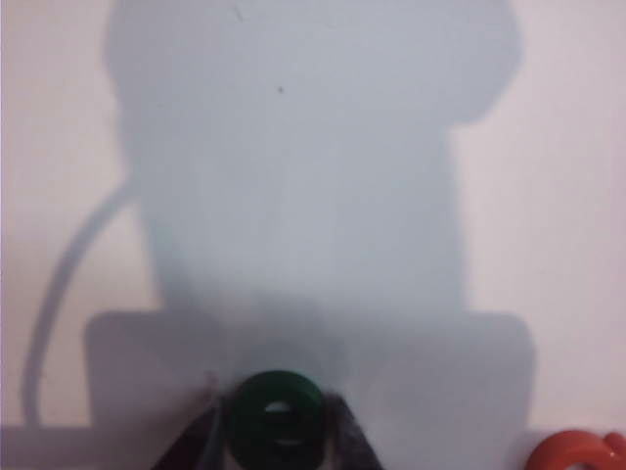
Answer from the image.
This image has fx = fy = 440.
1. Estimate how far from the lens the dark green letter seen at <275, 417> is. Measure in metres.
0.095 metres
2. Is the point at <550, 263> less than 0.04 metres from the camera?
no
